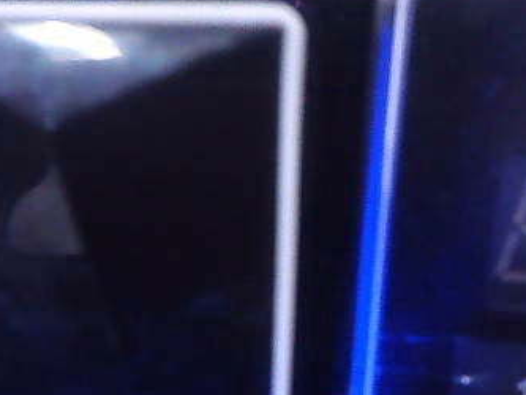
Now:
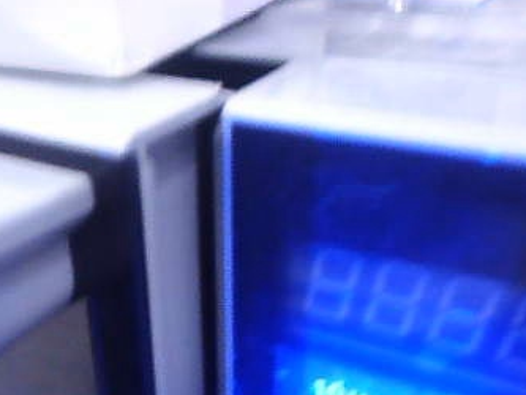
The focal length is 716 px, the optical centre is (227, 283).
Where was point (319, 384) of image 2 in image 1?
out of view
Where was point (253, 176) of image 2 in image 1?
[443, 63]
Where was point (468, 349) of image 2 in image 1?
out of view
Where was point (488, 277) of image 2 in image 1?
out of view
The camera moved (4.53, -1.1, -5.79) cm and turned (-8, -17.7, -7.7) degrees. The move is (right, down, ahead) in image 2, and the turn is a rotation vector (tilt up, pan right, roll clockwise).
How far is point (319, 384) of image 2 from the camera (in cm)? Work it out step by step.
Match in image 1: out of view, so can't triangulate
Estimated depth ≈ 13.5 cm
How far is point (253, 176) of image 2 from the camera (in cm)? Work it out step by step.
Match in image 1: (443, 63)
Lens distortion: small
With the camera's turn undone = (443, 63) rotated by (8, 17.7, 7.7) degrees = (786, -47)
Parallax in x = 786 - 253 = 533 px
Pixels from centre = 786 - 227 = 559 px
Depth = (focal length · move right - pixels from centre · move ahead) / parallax = (716 · 4.53 - 559 · (-5.79)) / 533 = (3243.48 - (-3236.61)) / 533 = 6480.09 / 533 = 12.2 cm
